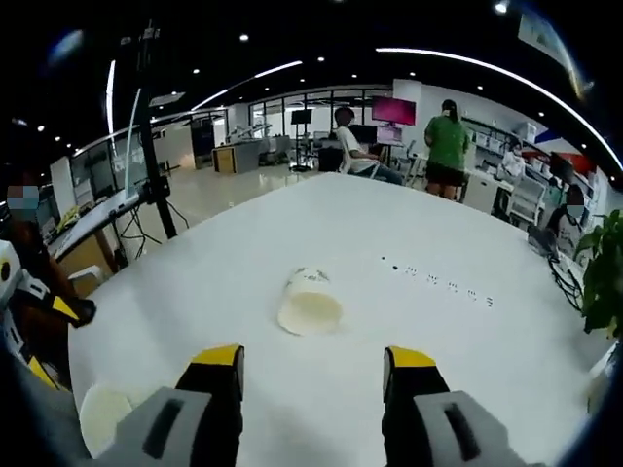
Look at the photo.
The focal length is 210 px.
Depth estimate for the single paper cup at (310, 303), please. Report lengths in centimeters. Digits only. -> 23.2
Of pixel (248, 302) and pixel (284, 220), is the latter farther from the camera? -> yes
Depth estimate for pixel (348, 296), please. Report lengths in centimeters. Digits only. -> 30.4
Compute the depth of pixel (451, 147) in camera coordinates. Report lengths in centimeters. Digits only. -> 144.3
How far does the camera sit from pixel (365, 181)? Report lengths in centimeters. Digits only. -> 88.3
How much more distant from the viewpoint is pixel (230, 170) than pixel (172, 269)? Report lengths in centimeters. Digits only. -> 381.5
